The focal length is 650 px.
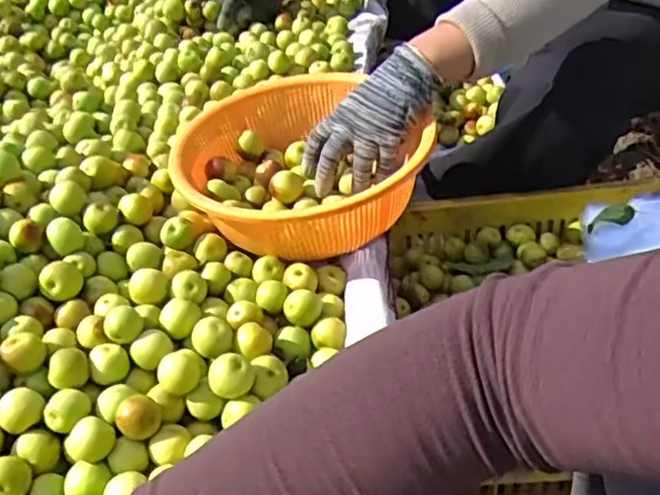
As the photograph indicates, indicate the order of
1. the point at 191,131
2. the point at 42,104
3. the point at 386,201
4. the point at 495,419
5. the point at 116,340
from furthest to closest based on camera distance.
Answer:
the point at 42,104, the point at 191,131, the point at 386,201, the point at 116,340, the point at 495,419

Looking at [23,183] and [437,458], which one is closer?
[437,458]

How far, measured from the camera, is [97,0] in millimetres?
1281

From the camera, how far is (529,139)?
810mm

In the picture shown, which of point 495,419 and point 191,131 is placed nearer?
point 495,419

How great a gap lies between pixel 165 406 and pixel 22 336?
12.8 cm

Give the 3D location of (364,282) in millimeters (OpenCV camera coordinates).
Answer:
(33, 33, 617)

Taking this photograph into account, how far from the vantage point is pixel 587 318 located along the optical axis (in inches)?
9.85

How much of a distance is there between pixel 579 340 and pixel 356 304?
1.241ft

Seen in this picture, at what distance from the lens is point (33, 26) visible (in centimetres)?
118.3

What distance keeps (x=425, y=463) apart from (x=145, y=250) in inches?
16.52

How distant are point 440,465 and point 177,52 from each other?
2.717 feet

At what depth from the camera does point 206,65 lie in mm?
996

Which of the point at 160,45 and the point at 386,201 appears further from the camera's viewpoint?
the point at 160,45

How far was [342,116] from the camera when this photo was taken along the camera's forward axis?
656 millimetres

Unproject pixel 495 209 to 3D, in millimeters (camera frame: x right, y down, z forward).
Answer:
(223, -51, 882)

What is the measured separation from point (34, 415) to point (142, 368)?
0.288 feet

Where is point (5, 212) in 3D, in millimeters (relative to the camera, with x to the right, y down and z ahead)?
(-309, -34, 621)

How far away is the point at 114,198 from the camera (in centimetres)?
69.6

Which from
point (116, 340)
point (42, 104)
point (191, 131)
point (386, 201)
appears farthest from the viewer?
point (42, 104)

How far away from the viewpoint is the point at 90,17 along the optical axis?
123.6 centimetres

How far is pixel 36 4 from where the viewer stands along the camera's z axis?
1.24m

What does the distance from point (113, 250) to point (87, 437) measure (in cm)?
21.9
